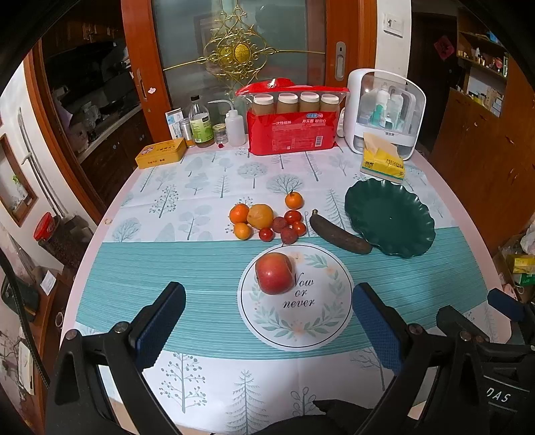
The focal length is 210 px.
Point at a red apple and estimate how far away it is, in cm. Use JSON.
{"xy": [274, 269], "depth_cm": 30.0}
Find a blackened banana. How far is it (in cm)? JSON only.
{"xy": [331, 233], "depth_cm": 37.9}
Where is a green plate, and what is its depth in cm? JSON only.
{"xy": [389, 215], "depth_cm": 42.5}
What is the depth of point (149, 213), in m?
0.48
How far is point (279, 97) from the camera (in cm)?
48.1
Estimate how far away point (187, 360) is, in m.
0.26
